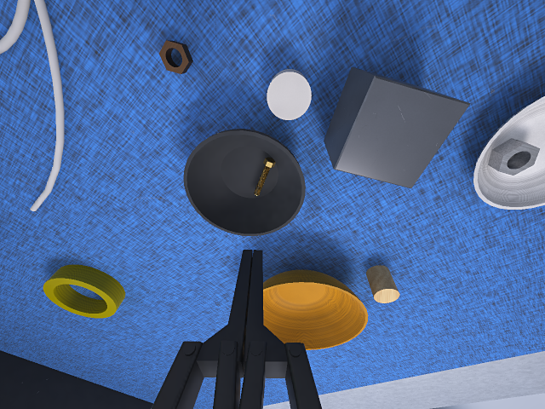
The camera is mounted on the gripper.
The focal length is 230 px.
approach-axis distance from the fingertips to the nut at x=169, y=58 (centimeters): 11.8
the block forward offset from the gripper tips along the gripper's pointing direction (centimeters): 5.4
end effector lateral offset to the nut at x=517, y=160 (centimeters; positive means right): +22.4
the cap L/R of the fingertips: right
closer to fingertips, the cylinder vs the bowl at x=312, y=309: cylinder
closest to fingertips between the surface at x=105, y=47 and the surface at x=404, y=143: surface at x=404, y=143
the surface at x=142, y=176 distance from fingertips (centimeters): 17.7
